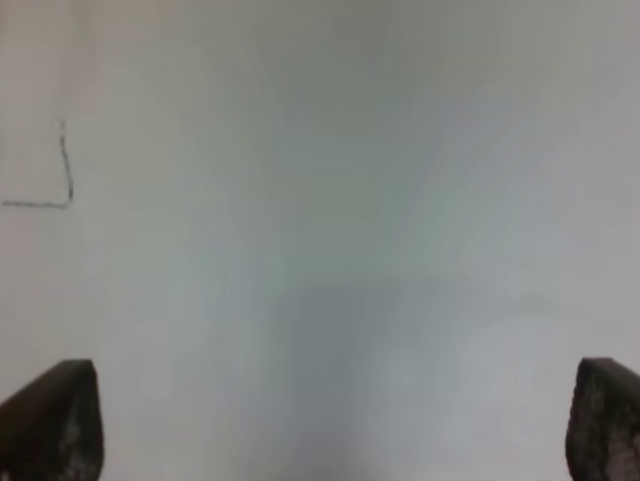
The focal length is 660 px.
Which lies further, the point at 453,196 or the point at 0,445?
the point at 453,196

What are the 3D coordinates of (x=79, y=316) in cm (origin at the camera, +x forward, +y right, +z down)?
(33.4, -12.0, 3.8)

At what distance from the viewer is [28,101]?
306 mm

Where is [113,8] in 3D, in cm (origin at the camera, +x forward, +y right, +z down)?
(29.2, -9.1, -10.2)

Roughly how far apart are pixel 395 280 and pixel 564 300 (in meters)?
0.079

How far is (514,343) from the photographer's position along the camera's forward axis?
1.063 feet

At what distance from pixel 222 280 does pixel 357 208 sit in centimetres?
7.5

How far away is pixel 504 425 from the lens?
1.101 feet

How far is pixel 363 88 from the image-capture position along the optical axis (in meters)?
0.296

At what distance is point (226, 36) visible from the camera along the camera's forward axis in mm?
293

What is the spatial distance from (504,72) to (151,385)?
0.745ft

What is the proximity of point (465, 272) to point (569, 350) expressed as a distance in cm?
6.3

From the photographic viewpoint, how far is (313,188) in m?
0.309

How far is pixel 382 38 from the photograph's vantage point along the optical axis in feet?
0.950

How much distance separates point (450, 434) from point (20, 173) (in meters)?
0.246

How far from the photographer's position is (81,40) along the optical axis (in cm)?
29.7

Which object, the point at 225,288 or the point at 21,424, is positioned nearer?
the point at 21,424

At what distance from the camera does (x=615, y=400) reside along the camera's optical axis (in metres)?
0.103

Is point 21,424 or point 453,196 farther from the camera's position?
point 453,196

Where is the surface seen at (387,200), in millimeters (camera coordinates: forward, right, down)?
(309, 31, -19)

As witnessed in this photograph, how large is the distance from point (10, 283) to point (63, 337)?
3.7 centimetres
